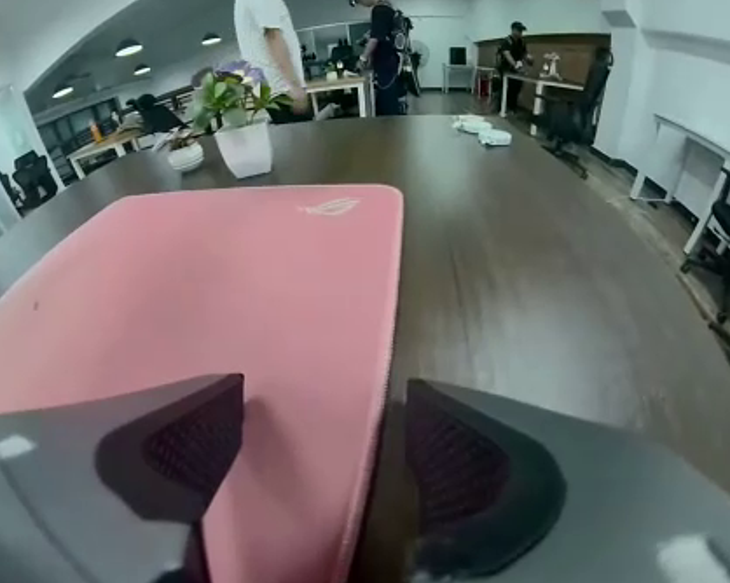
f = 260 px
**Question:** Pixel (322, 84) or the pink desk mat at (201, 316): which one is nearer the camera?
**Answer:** The pink desk mat at (201, 316)

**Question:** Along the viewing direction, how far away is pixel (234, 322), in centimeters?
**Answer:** 15.2 cm

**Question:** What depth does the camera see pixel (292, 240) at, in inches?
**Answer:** 8.0 in

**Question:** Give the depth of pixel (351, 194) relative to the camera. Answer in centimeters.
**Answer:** 24.7 cm

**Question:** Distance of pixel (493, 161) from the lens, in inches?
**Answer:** 11.6 in

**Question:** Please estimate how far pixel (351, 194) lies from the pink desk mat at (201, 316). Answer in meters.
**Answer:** 0.176 m

